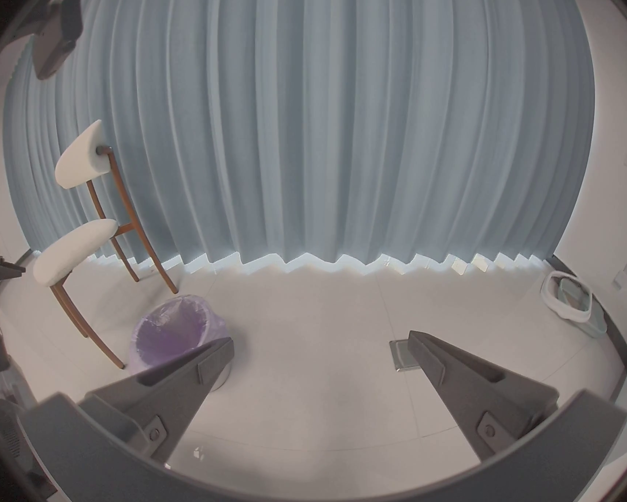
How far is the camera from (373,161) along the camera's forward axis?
2.218 ft

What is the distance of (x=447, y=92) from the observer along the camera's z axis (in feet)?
1.544

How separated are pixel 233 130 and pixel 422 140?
73.7 cm

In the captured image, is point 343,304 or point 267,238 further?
point 267,238

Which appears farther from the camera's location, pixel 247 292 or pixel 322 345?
pixel 247 292

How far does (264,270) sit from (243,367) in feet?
1.630

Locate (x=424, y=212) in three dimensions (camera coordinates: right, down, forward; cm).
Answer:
(49.5, -17.2, 75.9)

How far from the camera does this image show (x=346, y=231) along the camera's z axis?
2.909 feet

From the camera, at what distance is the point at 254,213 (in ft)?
2.792

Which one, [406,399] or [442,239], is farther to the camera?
[442,239]

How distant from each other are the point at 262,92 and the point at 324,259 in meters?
0.787

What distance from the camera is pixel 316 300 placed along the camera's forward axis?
78.6cm

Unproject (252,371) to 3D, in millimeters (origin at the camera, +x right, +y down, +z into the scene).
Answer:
(-201, 386, 538)

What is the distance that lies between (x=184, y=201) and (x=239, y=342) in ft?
2.360

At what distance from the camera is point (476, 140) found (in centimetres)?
54.3

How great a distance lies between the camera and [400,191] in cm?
74.4

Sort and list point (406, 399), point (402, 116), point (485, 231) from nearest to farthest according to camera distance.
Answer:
point (406, 399) → point (402, 116) → point (485, 231)

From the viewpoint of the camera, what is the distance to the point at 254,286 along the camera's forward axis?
0.864m

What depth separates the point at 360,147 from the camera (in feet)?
2.180

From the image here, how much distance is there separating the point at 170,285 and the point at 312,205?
0.773 metres

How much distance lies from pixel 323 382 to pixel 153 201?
1125mm

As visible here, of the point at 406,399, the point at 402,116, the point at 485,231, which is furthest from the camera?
the point at 485,231

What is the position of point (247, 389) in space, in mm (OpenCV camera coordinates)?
(-207, 421, 488)
